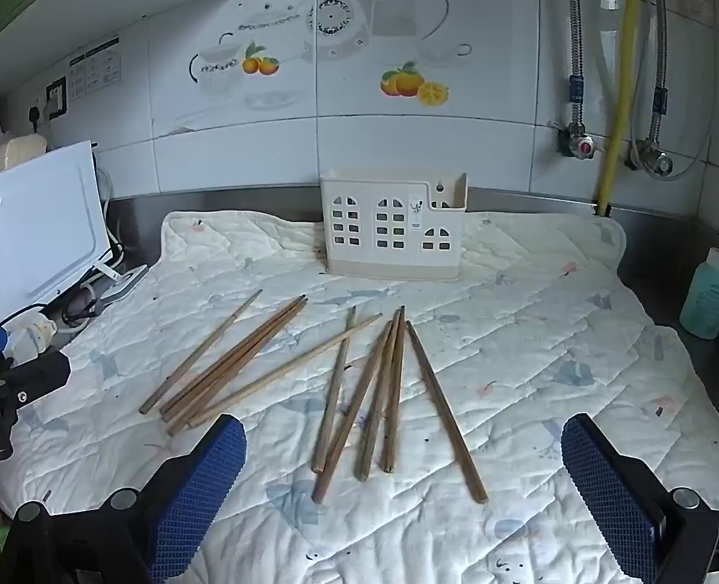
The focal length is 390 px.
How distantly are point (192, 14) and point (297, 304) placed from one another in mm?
539

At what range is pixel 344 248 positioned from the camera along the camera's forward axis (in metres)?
0.542

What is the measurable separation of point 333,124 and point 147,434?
487 mm

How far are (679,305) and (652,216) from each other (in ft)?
0.492

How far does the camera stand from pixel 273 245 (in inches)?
24.78

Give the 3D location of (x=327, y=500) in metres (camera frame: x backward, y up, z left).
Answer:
(-0.241, -0.143, 0.025)

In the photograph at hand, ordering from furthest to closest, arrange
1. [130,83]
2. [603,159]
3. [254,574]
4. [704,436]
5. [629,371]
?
[130,83] > [603,159] > [629,371] > [704,436] > [254,574]

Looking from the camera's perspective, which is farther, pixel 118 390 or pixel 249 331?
pixel 249 331

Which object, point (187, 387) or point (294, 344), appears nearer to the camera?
point (187, 387)

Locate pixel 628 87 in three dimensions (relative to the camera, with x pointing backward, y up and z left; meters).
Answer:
(-0.398, 0.298, -0.369)

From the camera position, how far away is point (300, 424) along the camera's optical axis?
307 mm

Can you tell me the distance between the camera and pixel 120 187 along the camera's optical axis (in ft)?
2.236

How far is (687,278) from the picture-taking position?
484 millimetres

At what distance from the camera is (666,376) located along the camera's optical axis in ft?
1.012

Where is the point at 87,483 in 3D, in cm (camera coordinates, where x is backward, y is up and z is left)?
(-23.8, -15.4, 23.4)

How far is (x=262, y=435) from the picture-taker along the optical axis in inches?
11.74

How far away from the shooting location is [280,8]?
1.582 feet

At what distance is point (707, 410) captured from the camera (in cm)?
26.0

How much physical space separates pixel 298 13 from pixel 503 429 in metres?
0.614

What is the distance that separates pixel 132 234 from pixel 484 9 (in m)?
0.756

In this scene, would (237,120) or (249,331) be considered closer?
(249,331)

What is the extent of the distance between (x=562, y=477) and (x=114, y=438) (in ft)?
1.236

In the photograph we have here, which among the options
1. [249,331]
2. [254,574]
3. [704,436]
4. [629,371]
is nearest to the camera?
[254,574]
